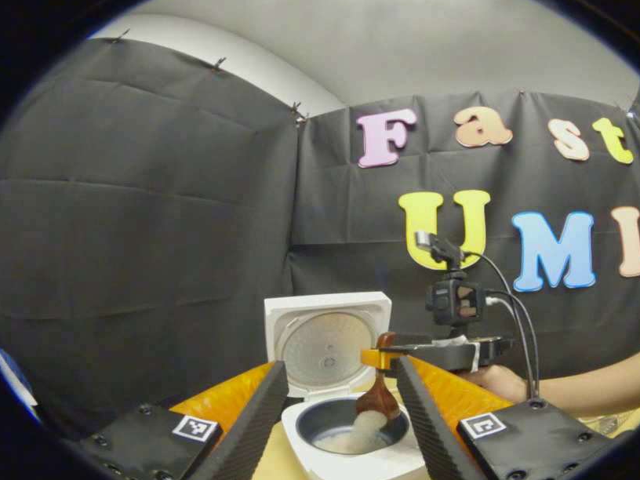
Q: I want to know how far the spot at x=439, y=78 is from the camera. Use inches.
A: About 72.7 inches from the camera.
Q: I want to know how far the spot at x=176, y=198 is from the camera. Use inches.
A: About 30.2 inches from the camera.
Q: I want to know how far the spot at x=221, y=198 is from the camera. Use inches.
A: About 36.5 inches from the camera.
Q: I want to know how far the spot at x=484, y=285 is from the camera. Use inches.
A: About 29.8 inches from the camera.
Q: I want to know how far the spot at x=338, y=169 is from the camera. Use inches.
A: About 46.8 inches from the camera.
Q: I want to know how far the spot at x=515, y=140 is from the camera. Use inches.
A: About 28.9 inches from the camera.
